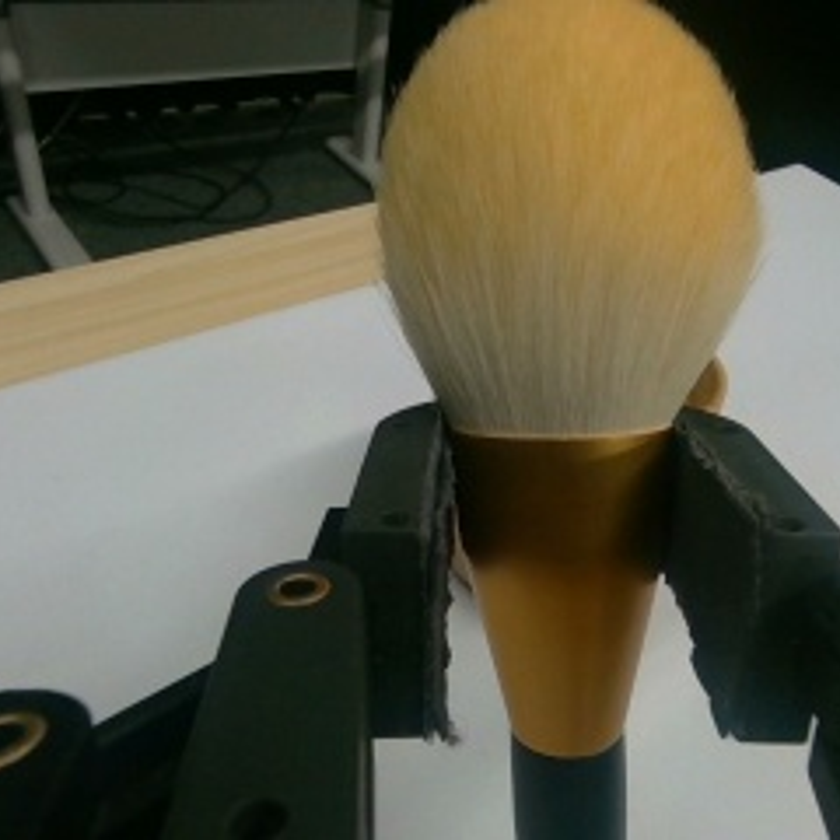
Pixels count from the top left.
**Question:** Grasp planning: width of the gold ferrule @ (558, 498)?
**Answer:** 0.8 in

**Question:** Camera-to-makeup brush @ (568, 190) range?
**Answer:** 3.0 in

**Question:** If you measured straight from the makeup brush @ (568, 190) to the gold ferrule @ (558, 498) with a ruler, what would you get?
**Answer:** 1.3 in

